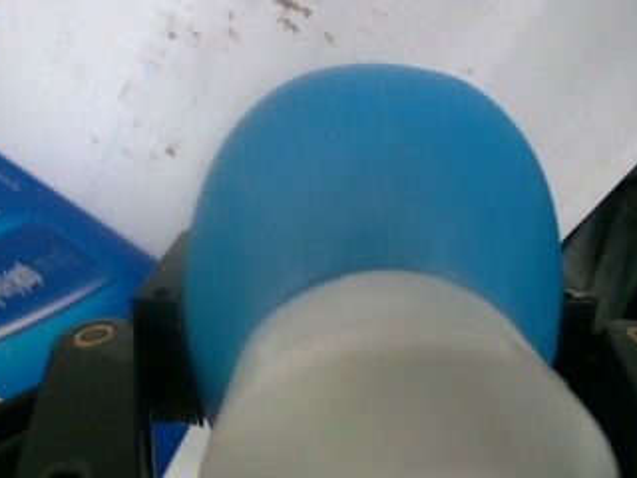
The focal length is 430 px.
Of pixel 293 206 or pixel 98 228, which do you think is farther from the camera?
pixel 98 228

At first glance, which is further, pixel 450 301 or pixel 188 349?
pixel 188 349

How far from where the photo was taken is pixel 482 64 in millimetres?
268

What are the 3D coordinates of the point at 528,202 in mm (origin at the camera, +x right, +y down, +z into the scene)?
(40, -7, 83)

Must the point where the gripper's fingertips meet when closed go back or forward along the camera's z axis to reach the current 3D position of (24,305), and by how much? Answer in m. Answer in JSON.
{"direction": "forward", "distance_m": 0.107}

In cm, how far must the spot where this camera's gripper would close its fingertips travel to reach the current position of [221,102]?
21.3

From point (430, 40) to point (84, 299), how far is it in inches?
10.31

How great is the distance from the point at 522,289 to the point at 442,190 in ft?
0.077

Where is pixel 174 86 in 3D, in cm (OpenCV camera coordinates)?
(-9.8, -10.4, 28.8)

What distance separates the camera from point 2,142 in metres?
0.311

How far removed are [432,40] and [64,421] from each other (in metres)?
0.274

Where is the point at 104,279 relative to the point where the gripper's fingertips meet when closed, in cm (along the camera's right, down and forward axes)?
(-14.6, 2.0, 16.3)

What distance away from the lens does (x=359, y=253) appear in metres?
0.077

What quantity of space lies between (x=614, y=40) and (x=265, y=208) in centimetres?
27.6

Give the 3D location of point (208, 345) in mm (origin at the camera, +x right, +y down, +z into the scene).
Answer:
(-22, 21, 85)

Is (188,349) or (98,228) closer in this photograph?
(188,349)

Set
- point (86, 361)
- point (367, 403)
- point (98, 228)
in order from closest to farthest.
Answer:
point (367, 403) < point (86, 361) < point (98, 228)

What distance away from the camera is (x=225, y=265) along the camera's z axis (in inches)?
3.27

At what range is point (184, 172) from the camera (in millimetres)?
305

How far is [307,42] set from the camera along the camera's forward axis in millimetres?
273

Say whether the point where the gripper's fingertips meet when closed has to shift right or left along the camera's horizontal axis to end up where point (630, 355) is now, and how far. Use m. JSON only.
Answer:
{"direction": "right", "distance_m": 0.050}

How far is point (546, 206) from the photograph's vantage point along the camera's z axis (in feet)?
0.283

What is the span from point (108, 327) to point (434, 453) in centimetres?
6.7

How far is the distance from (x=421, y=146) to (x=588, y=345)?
54mm

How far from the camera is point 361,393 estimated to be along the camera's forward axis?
54 millimetres

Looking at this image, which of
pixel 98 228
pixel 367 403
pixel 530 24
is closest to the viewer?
pixel 367 403

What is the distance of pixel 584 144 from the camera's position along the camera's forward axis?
27.6cm
